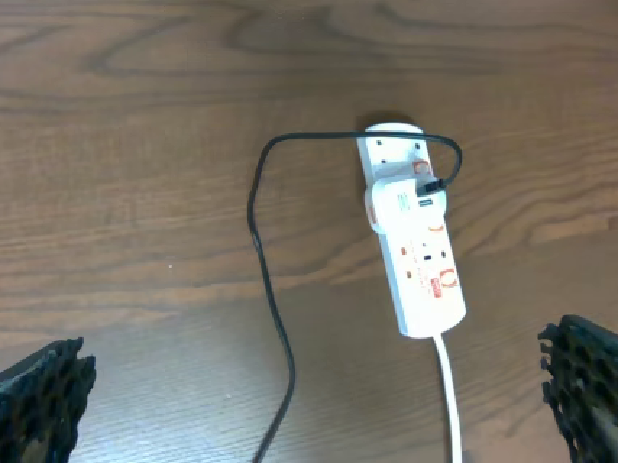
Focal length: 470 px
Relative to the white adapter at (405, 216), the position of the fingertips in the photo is lower.
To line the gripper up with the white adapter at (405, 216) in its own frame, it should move 0.093 metres right and 0.116 metres down.
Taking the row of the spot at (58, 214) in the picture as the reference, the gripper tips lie below it.
